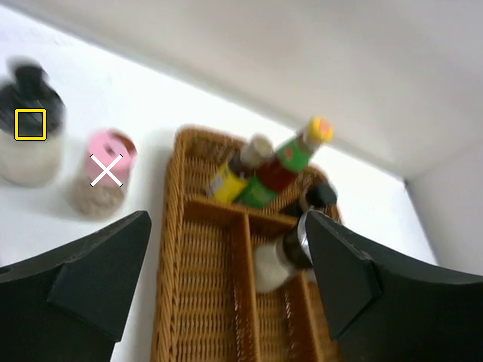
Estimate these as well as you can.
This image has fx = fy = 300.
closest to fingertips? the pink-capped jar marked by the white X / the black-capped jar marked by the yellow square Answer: the pink-capped jar
